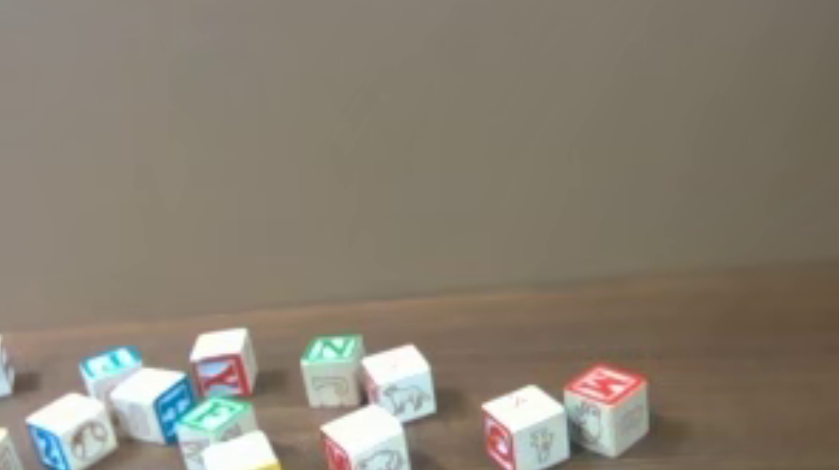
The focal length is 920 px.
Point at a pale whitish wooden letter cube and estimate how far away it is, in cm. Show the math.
Position in the image: (522, 414)
Edges: (488, 446), (563, 418)
Apparent size = √((563 - 488)² + (446 - 418)²) = 80 px
Physical size ≈ 3.8 cm
Depth = focal length · physical size / apparent size = 920 · 3.8 / 80 = 43.7 cm
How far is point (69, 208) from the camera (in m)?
0.63
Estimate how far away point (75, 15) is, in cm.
57.7
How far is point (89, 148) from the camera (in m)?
0.61
